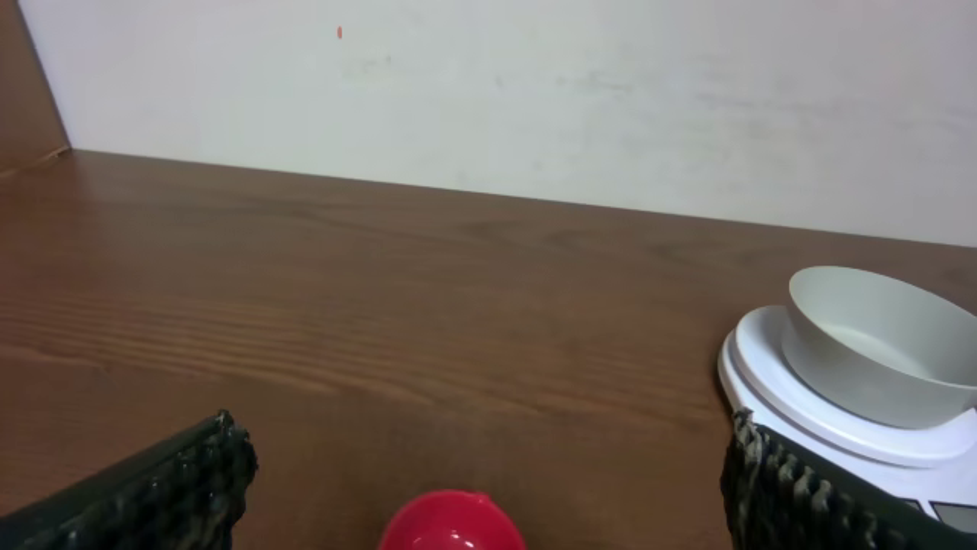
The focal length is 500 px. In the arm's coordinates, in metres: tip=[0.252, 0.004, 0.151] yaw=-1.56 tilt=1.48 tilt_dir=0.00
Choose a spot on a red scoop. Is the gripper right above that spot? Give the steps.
Red scoop: at (449, 520)
Spot straight below the gripper: below the picture
Gap right in the picture ≈ -0.007 m
Gap up in the picture ≈ 0.071 m
Picture right, in the arm's axes = (cos(yaw), sin(yaw)) = (cos(-1.56), sin(-1.56)) = (0.011, -1.000)
Picture up, in the arm's axes = (-sin(yaw), cos(yaw)) = (1.000, 0.011)
Move = gap right · picture right + gap up · picture up = -0.007 · (0.011, -1.000) + 0.071 · (1.000, 0.011) = (0.071, 0.008) m
New position = tip + move = (0.252, 0.004) + (0.071, 0.008) = (0.323, 0.012) m
Length of the move = √(0.071² + 0.008²) = 0.071 m
Lined up (within 0.02 m)? 0.071 ≥ 0.02, so no
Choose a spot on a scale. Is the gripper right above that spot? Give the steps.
Scale: at (918, 463)
Spot straight below the gripper: below the picture
Gap right in the picture ≈ 0.252 m
Gap up in the picture ≈ 0.118 m
Picture right, in the arm's axes = (cos(yaw), sin(yaw)) = (cos(-1.56), sin(-1.56)) = (0.011, -1.000)
Picture up, in the arm's axes = (-sin(yaw), cos(yaw)) = (1.000, 0.011)
Move = gap right · picture right + gap up · picture up = 0.252 · (0.011, -1.000) + 0.118 · (1.000, 0.011) = (0.121, -0.251) m
New position = tip + move = (0.252, 0.004) + (0.121, -0.251) = (0.373, -0.247) m
Length of the move = √(0.121² + (-0.251)²) = 0.279 m
Lined up (within 0.02 m)? 0.279 ≥ 0.02, so no
